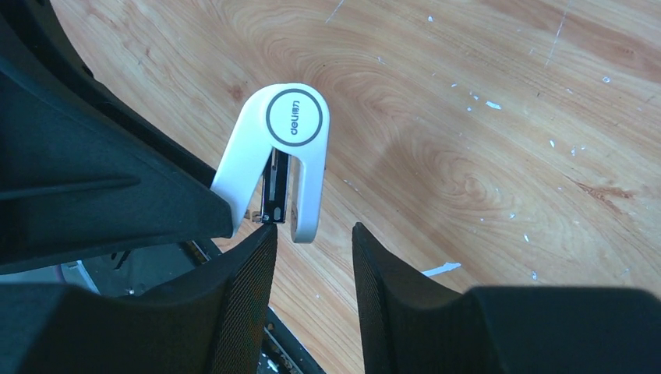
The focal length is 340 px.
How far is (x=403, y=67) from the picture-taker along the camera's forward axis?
0.222 meters

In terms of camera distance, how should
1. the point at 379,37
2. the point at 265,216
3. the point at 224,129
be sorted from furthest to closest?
the point at 224,129 → the point at 379,37 → the point at 265,216

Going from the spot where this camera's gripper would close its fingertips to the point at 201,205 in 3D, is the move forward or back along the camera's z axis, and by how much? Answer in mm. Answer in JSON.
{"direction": "back", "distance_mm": 27}

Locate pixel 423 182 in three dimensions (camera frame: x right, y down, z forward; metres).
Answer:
(0.061, -0.002, 0.214)

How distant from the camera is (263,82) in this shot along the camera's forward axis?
0.273 m

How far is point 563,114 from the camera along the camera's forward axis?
0.182 meters

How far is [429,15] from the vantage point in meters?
0.216

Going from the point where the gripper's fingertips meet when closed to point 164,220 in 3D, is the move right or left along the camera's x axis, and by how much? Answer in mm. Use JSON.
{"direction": "left", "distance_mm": 53}

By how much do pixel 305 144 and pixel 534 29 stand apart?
6.30 inches

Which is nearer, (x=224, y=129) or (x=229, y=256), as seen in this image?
(x=229, y=256)

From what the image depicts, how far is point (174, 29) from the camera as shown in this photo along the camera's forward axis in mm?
321

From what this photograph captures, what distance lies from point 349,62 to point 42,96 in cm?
18.3

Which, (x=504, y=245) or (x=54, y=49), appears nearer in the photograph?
(x=54, y=49)

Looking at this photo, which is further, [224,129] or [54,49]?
[224,129]

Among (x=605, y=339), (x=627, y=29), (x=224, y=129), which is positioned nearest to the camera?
(x=605, y=339)

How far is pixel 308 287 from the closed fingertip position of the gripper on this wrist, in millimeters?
115

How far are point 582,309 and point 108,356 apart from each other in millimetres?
53

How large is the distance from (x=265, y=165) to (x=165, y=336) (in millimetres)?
81

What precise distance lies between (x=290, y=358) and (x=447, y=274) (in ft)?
0.461

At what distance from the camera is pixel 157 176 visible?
117 mm

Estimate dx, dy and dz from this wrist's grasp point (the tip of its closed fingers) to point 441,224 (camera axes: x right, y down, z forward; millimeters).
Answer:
(77, 5, 60)

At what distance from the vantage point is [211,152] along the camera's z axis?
0.969ft

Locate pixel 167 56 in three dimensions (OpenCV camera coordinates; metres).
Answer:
(-0.155, -0.125, 0.325)

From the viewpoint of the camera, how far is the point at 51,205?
4.35 inches

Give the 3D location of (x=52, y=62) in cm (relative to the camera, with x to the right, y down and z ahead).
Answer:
(-9.9, -4.4, 12.0)

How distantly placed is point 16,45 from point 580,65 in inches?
9.62

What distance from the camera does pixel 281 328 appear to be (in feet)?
0.860
